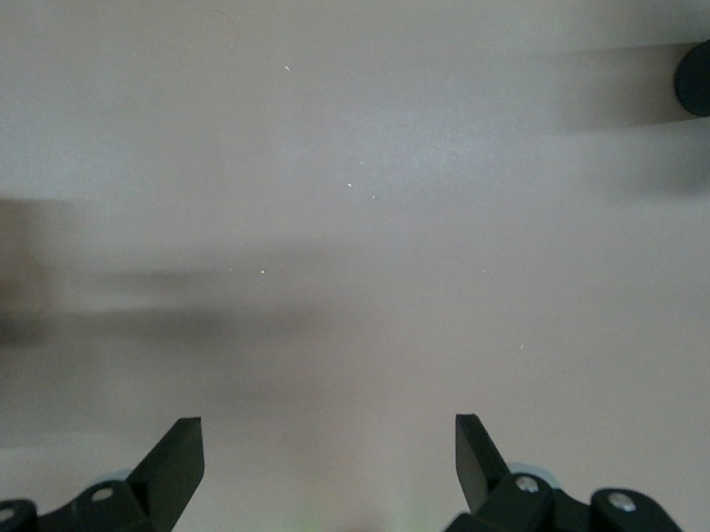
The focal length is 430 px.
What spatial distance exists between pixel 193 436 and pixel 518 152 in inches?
21.85

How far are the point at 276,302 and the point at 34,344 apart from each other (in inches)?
14.48

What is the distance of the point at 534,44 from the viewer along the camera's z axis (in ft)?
1.811

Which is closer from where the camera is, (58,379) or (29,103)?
(29,103)

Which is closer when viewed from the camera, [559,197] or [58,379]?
[559,197]

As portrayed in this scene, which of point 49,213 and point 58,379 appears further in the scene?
point 58,379

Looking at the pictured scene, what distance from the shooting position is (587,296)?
0.612 meters

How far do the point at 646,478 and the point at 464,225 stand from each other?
497 millimetres

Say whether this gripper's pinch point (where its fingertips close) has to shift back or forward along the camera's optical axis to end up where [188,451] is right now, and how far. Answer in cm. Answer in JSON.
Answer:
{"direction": "back", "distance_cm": 2.1}

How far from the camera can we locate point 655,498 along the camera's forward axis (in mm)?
670

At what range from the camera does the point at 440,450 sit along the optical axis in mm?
657

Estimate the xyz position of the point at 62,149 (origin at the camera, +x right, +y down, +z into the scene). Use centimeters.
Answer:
(-40.2, -16.2, 57.9)

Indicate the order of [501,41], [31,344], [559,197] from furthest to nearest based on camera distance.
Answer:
[31,344] → [559,197] → [501,41]

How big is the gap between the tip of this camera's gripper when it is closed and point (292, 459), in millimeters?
559

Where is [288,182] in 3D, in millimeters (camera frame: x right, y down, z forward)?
(-94, -117, 586)

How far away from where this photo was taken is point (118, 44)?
1.821 feet

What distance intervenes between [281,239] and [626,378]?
1.796ft

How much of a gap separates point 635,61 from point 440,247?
348 millimetres

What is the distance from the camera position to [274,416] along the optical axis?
64.8cm

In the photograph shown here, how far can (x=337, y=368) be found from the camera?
634 mm

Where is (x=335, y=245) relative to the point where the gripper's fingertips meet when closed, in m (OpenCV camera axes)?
(-0.020, -0.091, 0.438)

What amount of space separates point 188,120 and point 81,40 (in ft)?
0.546

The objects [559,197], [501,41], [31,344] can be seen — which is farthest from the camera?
[31,344]

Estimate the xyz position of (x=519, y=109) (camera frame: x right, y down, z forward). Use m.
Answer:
(0.215, -0.211, 0.567)

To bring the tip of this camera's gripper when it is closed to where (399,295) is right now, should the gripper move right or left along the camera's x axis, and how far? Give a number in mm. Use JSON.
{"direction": "right", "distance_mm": 71}

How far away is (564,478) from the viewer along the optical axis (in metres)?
0.665

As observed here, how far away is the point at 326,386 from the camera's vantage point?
2.098 ft
